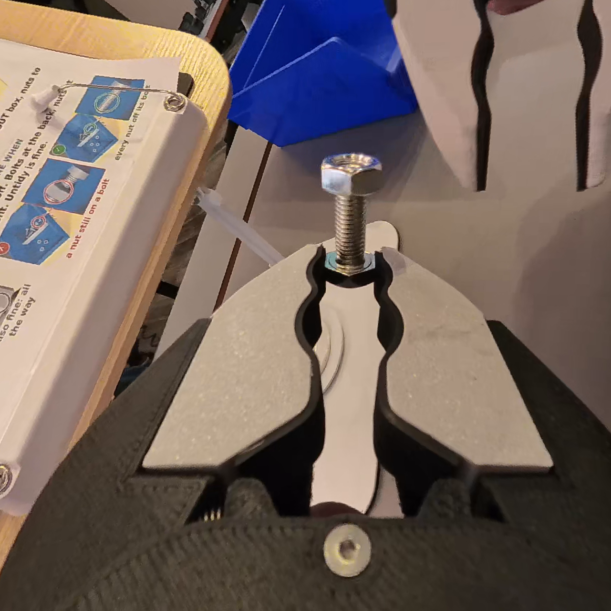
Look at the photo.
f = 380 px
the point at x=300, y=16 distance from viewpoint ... 21.1 in
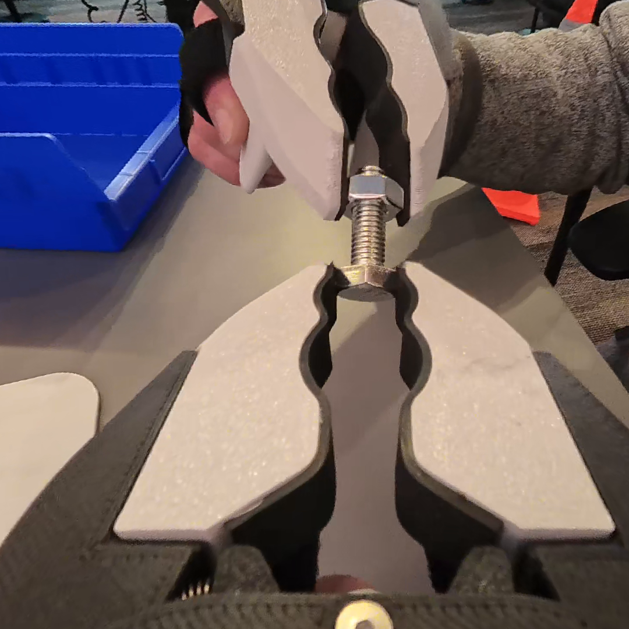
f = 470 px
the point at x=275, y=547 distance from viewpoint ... 2.8 in
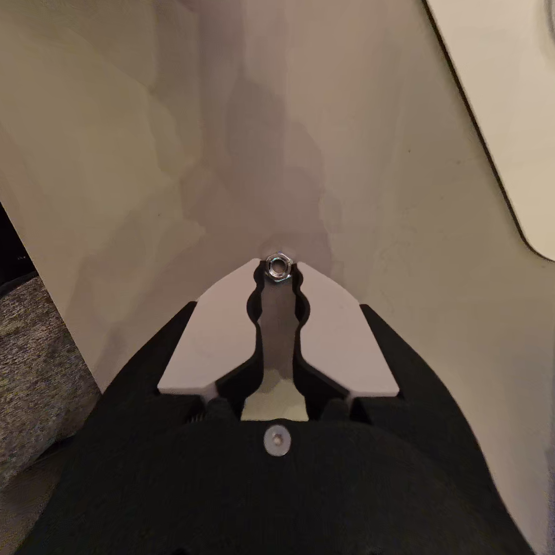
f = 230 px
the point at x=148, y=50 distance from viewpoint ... 5.5 in
